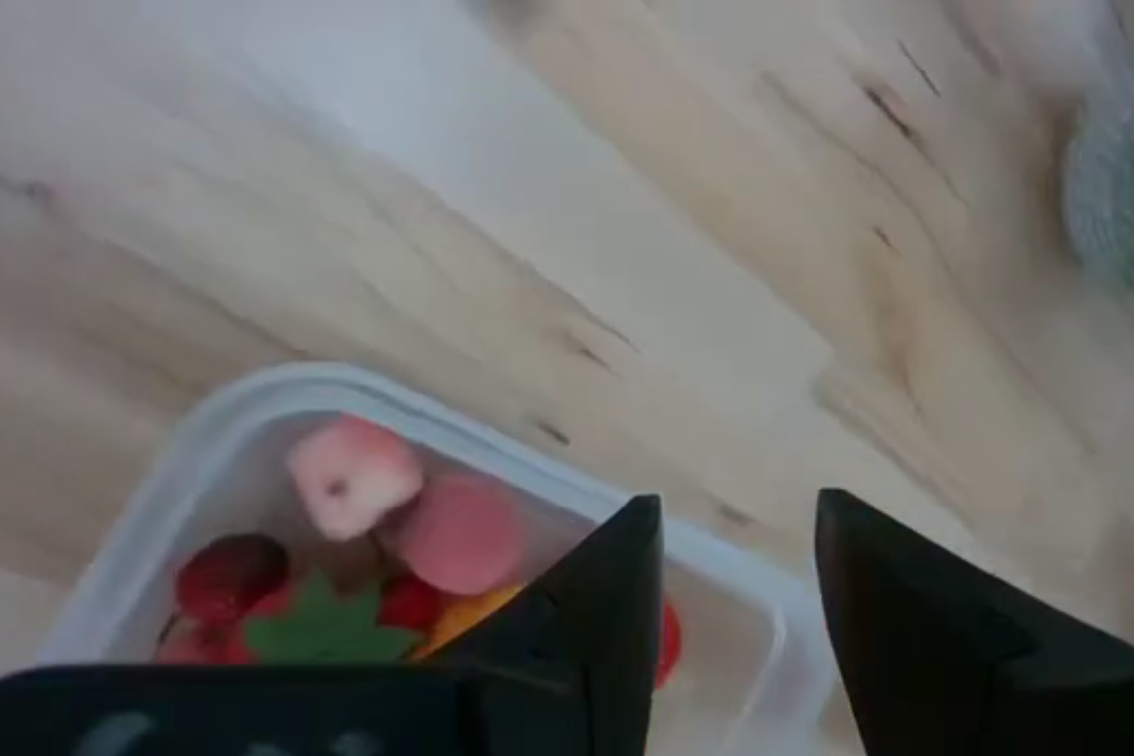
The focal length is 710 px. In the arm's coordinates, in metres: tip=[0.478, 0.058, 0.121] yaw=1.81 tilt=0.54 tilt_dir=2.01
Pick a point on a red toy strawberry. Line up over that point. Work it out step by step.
Red toy strawberry: pixel (234, 571)
Spot straight below the gripper: (503, 382)
Gap right in the picture ≈ -0.074 m
Gap up in the picture ≈ -0.036 m
Picture right, in the arm's axes = (cos(yaw), sin(yaw)) = (cos(1.81), sin(1.81)) = (-0.237, 0.972)
Picture up, in the arm's axes = (-sin(yaw), cos(yaw)) = (-0.972, -0.237)
Move = gap right * picture right + gap up * picture up = -0.074 * (-0.237, 0.972) + (-0.036) * (-0.972, -0.237) = (0.053, -0.063) m
New position = tip + move = (0.478, 0.058) + (0.053, -0.063) = (0.531, -0.005) m
Length of the move = sqrt(0.053^2 + (-0.063)^2) = 0.082 m
Lined up already (within 0.02 m)? 0.082 >= 0.02, so no
